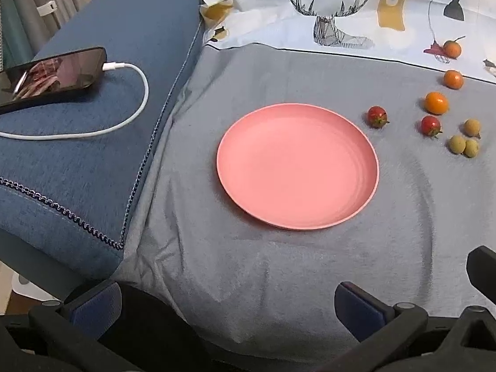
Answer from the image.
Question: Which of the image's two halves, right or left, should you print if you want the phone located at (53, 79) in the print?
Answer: left

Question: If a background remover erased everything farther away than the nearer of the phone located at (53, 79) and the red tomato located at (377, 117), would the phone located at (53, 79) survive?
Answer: yes

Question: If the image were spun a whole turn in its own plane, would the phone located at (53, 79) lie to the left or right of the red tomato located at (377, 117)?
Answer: left

